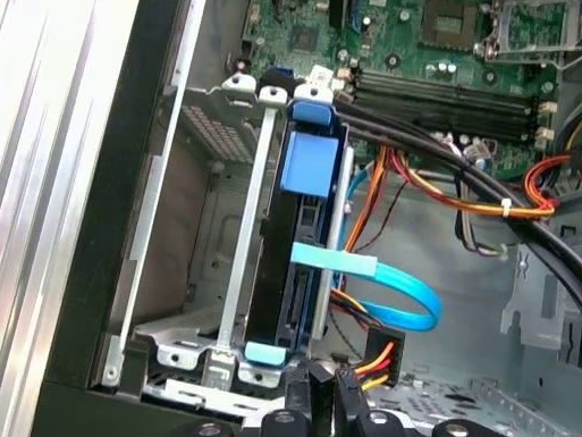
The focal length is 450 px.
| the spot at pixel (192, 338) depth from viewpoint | 8.6 inches. |
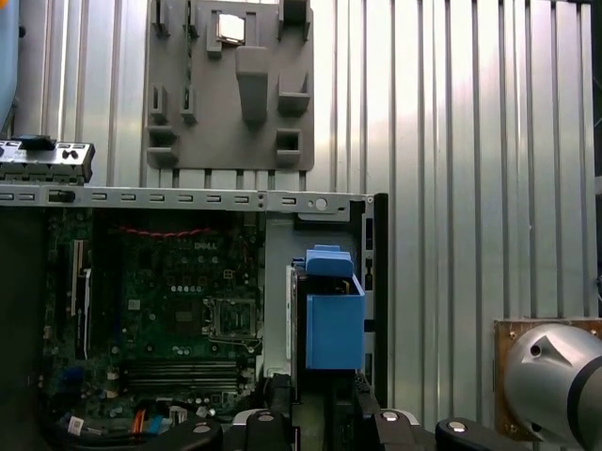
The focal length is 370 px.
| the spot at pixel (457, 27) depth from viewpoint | 20.1 inches. |
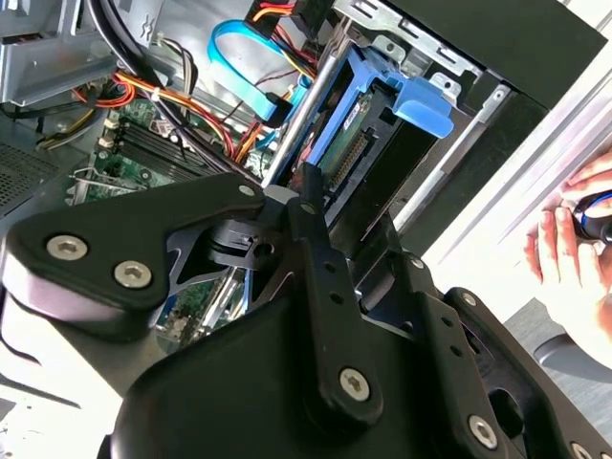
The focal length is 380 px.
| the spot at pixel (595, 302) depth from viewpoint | 15.7 inches. |
